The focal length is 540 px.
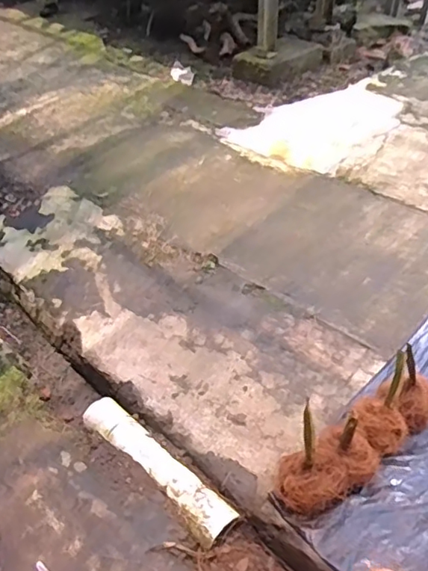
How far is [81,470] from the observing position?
1.003 m

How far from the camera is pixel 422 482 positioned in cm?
96.3

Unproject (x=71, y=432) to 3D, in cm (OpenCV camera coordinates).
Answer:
(-31.0, 31.9, 112.1)

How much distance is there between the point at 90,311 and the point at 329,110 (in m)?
1.251

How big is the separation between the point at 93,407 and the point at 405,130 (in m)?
1.424

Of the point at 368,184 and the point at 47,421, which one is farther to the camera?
the point at 368,184

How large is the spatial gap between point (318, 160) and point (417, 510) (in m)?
1.209

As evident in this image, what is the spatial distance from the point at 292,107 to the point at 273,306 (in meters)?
1.134

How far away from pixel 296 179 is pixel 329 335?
69.9 cm

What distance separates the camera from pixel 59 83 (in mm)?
2513

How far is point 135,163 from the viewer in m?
1.913

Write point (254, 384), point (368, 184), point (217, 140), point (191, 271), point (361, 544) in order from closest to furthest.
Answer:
1. point (361, 544)
2. point (254, 384)
3. point (191, 271)
4. point (368, 184)
5. point (217, 140)

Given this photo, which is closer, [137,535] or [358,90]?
[137,535]

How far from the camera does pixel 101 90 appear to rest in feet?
7.936

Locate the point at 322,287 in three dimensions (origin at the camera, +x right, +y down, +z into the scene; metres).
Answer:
(0.253, 0.011, 1.373)

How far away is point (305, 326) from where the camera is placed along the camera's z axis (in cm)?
127.3

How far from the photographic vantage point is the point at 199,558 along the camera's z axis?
901mm

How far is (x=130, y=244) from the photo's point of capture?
156.2 centimetres

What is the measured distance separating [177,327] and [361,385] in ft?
1.388

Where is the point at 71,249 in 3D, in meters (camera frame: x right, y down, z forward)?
(-0.414, -0.102, 1.546)

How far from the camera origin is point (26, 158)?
2019 mm

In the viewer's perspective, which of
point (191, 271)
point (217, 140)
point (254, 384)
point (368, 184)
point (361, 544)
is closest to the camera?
point (361, 544)

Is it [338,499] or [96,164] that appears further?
[96,164]
